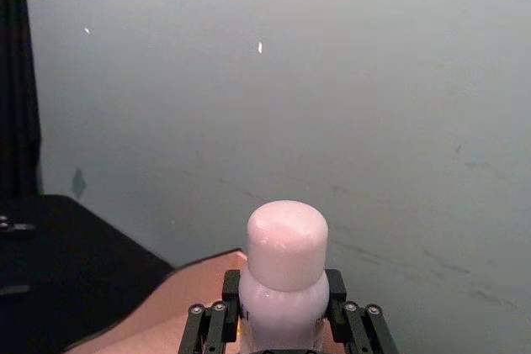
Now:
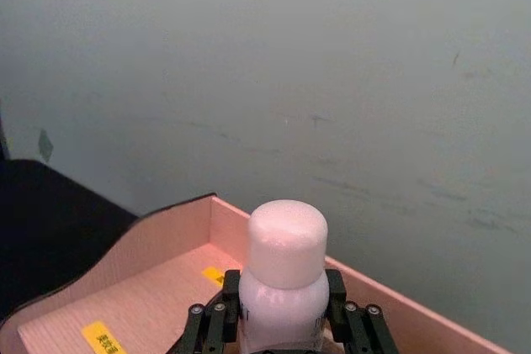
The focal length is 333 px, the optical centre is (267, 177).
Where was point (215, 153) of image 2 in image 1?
[240, 208]
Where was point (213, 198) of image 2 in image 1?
[238, 254]
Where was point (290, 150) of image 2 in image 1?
hidden
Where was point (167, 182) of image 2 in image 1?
[192, 230]
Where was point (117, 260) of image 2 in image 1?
[153, 307]
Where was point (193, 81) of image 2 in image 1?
[225, 143]
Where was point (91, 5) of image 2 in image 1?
[140, 69]
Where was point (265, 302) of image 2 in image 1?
moved
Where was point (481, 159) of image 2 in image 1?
[483, 238]
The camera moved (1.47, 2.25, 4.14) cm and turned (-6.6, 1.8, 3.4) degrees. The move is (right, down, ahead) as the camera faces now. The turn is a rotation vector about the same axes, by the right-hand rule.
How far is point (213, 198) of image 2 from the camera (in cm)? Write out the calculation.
Match in image 1: (238, 254)
Lens distortion: small
Corrected for the turn = (238, 254) rotated by (6.6, -1.8, -3.4) degrees = (232, 217)
Shift in x = 232 - 213 = 19 px
Pixels from centre = 232 - 267 = -35 px
Depth = (focal length · move right - pixels from centre · move ahead) / shift = (333 · 1.47 - (-35) · 4.14) / 19 = (489.51 - (-144.9)) / 19 = 634.41 / 19 = 33.4 cm
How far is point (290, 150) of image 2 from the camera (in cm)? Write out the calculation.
Match in image 1: hidden, so can't triangulate
Estimated depth ≈ 35.2 cm
